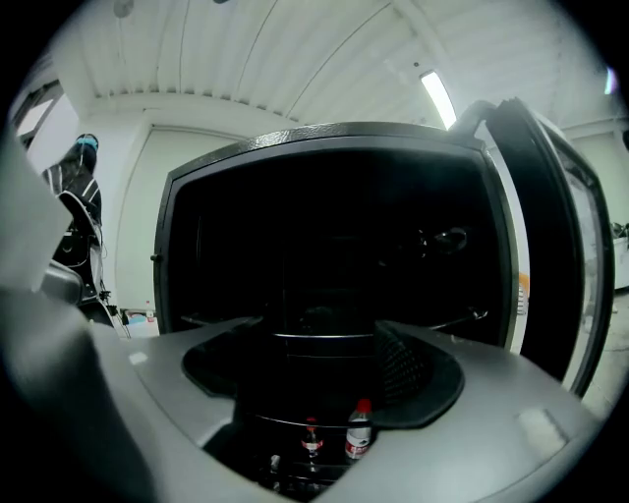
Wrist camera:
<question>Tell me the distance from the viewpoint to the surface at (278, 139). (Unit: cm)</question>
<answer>11.1 centimeters</answer>
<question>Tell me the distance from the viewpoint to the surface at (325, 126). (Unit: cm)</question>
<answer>10.7 centimeters</answer>
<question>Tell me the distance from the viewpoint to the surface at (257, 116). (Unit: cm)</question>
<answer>143.2 centimeters</answer>
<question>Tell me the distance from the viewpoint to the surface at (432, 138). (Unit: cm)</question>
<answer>9.4 centimeters</answer>
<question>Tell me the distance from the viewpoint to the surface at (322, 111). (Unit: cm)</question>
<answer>157.5 centimeters</answer>
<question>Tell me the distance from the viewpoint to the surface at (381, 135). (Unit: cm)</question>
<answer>10.0 centimeters</answer>
